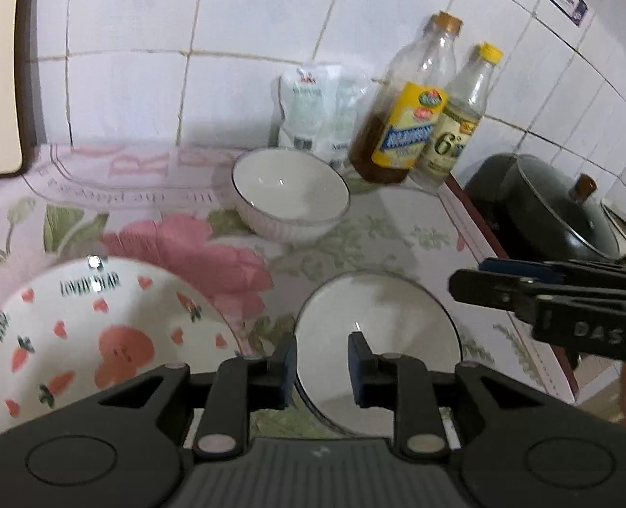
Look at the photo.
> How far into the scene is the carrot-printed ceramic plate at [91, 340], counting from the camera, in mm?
I'd say 214 mm.
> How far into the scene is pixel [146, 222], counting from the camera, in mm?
I'd say 329 mm.
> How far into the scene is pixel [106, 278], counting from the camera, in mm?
I'd say 233 mm.
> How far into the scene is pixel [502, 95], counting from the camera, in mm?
I'd say 495 mm.
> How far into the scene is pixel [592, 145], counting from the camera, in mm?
I'd say 647 mm.
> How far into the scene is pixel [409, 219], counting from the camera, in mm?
I'd say 465 mm.
